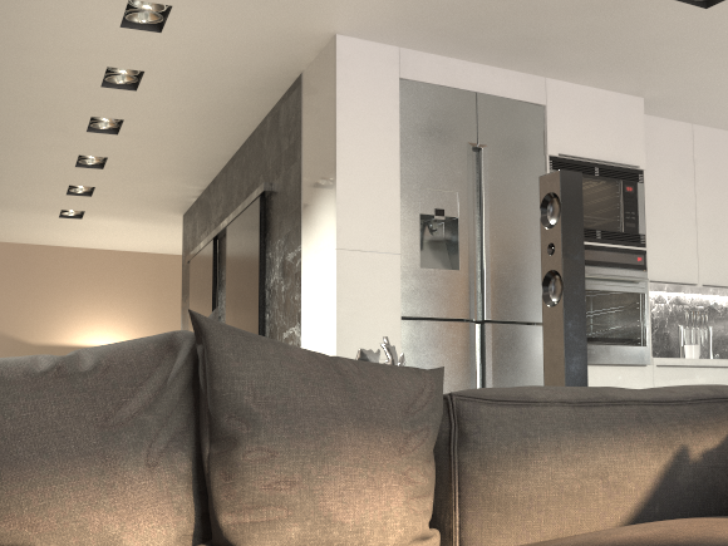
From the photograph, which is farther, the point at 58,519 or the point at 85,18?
the point at 85,18

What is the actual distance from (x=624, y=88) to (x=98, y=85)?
2.84 meters

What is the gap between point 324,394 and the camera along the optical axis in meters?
1.75

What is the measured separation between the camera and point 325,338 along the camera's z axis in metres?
5.34

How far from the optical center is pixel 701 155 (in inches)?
263

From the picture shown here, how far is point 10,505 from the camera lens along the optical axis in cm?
161

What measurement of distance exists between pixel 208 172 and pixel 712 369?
3926mm

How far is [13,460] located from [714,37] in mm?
4411

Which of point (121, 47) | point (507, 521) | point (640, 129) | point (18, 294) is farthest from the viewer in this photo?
point (18, 294)

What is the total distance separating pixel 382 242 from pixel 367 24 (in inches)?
40.0

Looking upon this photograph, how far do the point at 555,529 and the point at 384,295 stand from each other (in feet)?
10.9

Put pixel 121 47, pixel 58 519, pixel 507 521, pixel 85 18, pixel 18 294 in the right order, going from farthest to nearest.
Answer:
1. pixel 18 294
2. pixel 121 47
3. pixel 85 18
4. pixel 507 521
5. pixel 58 519

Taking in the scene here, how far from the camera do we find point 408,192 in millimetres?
5455

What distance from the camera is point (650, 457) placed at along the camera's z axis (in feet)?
6.79

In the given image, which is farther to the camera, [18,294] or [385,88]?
[18,294]

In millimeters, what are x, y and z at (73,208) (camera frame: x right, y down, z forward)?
(-2306, -514, 9612)

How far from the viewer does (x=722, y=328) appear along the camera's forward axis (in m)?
7.03

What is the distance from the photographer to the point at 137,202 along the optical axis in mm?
9335

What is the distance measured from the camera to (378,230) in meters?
5.34

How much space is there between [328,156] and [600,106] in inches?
64.4

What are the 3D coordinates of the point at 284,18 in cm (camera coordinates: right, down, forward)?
(-35, -116, 521)

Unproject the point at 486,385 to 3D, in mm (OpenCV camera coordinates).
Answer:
(603, 563, 5485)

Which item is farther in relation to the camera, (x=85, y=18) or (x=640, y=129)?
(x=640, y=129)
